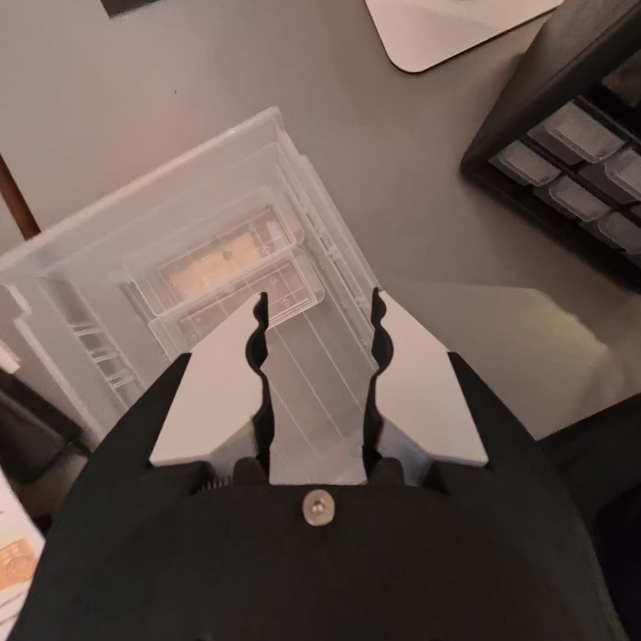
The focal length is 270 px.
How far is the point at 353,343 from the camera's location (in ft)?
0.964

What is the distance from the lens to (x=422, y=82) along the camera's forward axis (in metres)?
0.279

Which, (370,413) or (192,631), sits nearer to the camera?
(192,631)

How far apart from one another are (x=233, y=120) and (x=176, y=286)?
0.174 meters

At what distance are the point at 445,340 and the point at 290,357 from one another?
175 mm

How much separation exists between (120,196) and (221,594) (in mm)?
209

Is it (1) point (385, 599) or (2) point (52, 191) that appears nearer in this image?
(1) point (385, 599)

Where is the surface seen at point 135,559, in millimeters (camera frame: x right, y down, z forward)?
(-30, 38, 43)

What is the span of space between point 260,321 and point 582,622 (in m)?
0.111

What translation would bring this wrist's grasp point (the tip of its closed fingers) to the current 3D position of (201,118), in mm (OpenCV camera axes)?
(-116, -182, 111)

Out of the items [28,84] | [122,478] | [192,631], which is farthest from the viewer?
[28,84]

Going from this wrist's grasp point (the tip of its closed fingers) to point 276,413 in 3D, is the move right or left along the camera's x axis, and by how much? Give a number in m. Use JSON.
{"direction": "left", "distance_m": 0.048}

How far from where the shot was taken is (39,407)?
25.6 cm

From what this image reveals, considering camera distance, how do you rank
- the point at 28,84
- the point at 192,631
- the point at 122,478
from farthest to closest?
the point at 28,84 → the point at 122,478 → the point at 192,631

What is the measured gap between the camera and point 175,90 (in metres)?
0.259

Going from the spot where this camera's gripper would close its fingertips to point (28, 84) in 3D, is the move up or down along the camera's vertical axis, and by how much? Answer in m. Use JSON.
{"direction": "up", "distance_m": 0.201}

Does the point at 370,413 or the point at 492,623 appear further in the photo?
the point at 370,413

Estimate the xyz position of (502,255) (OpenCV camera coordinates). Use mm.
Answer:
(204, -72, 301)

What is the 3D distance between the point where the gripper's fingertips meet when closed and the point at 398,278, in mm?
168

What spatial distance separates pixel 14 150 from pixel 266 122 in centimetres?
26.1

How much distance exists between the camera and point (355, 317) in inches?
11.27

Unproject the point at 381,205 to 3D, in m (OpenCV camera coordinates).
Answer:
(0.065, -0.122, 0.285)

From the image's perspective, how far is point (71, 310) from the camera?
0.203 meters

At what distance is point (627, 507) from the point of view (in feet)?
1.085

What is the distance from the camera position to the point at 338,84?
27.2 cm

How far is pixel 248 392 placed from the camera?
0.077 m

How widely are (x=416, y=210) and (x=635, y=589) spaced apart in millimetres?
471
